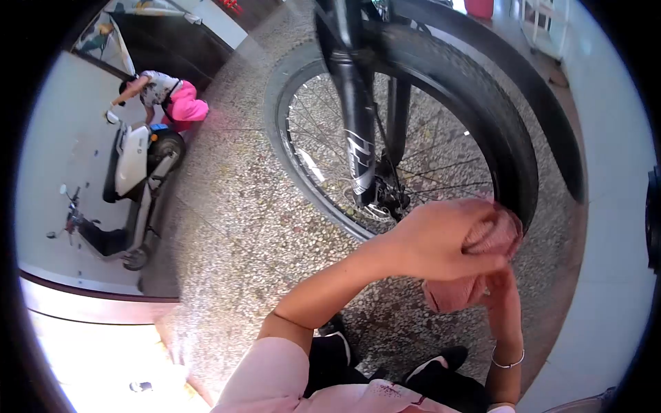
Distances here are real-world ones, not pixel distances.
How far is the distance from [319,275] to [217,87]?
222.9 centimetres

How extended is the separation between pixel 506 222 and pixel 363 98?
0.609ft

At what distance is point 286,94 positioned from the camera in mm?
341

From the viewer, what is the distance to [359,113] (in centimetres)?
20.7

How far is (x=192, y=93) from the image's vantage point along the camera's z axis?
4.103 ft

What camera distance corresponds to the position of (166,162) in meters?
1.34

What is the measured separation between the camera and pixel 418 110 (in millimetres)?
716

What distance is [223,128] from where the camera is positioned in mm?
1268

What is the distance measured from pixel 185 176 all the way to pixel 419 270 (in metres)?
1.81

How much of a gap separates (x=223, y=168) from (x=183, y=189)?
559 mm

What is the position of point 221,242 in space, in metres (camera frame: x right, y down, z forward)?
(-0.639, 0.123, 1.018)

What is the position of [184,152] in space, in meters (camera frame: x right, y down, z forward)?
(-1.344, -0.584, 1.409)

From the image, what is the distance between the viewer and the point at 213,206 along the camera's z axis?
110.0cm

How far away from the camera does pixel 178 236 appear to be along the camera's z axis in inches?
49.31

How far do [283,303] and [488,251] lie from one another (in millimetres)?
262

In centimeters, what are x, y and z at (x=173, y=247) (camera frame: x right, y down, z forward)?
(-122.5, 21.1, 121.2)

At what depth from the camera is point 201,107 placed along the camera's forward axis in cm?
140.2
